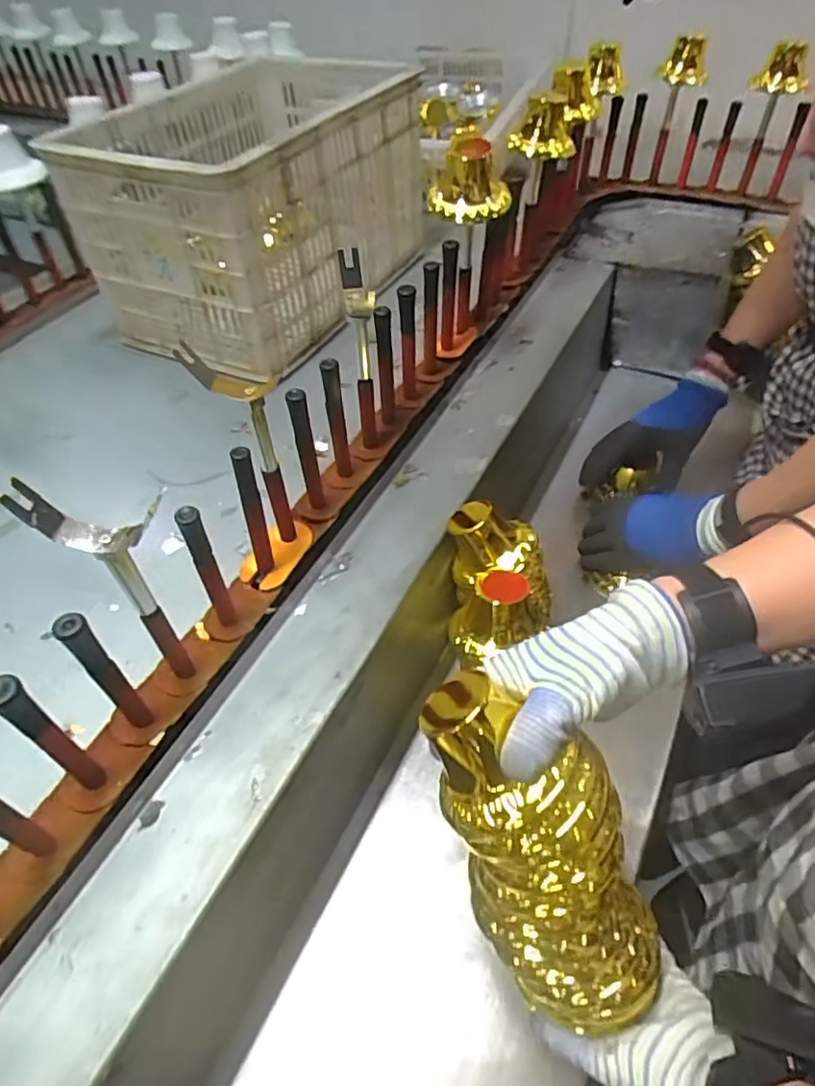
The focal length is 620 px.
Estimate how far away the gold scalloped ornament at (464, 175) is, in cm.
66.5
